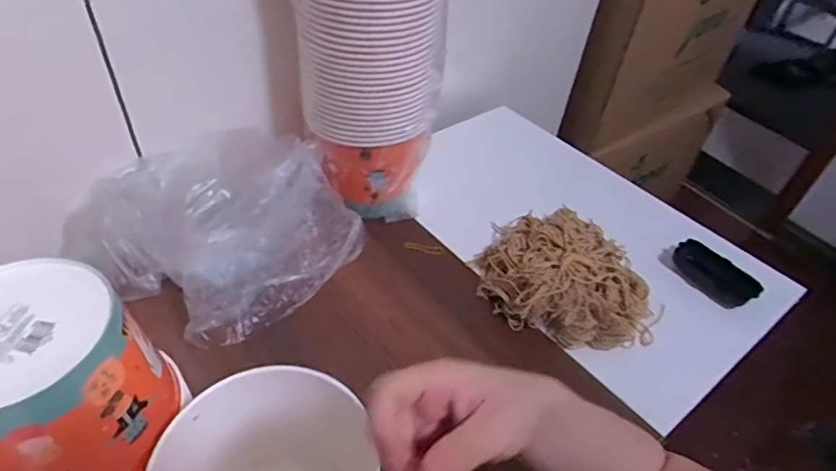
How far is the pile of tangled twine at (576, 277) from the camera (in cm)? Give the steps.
Edges: (477, 287), (649, 287)
True size ≈ 21.6 cm
Apparent size = 649 − 477 = 172 px
Focal length ≈ 550 px
Depth = focal length × true size / apparent size = 550 × 21.6 / 172 = 69.1 cm
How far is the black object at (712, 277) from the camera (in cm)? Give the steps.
Edges: (678, 243), (755, 298)
True size ≈ 12.7 cm
Apparent size = √((755 − 678)² + (298 − 243)²) = 95 px
Depth = focal length × true size / apparent size = 550 × 12.7 / 95 = 73.5 cm
